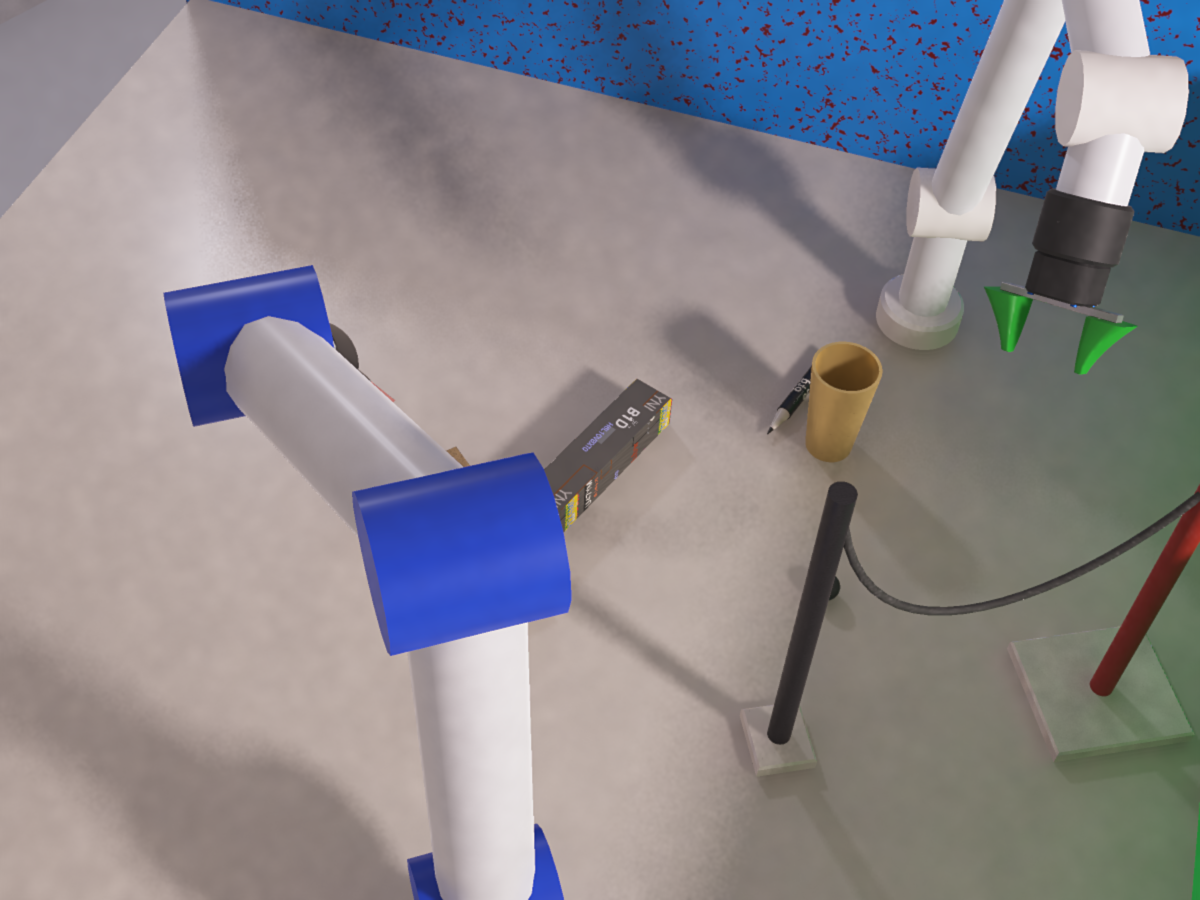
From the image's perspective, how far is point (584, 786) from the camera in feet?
4.219

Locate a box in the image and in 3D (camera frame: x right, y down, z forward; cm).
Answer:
(606, 448), at (0.6, -0.1, 146.9)

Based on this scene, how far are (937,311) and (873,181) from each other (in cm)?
25.6

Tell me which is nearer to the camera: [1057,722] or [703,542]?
[1057,722]

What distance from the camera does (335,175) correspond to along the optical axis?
176.0 centimetres

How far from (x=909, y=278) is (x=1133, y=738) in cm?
51.9

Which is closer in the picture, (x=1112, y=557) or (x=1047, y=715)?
(x=1112, y=557)

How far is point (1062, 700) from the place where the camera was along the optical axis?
1340 mm

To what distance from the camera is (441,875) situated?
1.009 meters

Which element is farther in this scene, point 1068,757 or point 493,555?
point 1068,757

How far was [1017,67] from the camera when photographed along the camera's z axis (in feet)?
4.190

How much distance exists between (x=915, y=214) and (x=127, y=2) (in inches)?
97.54

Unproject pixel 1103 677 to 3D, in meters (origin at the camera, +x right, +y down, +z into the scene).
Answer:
(0.435, 0.196, 1.326)

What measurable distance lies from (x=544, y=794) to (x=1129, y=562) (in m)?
0.604

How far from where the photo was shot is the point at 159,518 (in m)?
1.444

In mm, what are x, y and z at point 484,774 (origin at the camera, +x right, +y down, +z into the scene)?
(-67, 190, 897)

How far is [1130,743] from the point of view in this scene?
131.7 centimetres

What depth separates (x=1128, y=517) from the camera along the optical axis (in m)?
1.491
